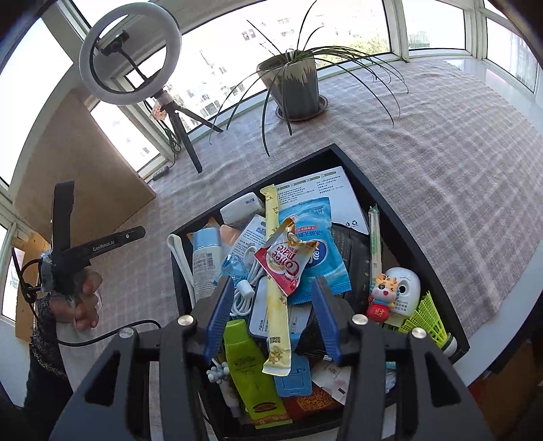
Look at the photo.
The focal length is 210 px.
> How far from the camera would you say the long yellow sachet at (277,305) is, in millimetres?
175 millimetres
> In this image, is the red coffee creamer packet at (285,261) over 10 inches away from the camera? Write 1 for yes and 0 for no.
0
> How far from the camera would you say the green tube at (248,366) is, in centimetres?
17.4 centimetres
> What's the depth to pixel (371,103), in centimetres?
38.3 centimetres
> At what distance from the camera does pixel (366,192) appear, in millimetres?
243 millimetres
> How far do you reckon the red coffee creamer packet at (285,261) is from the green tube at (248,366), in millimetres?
116 millimetres
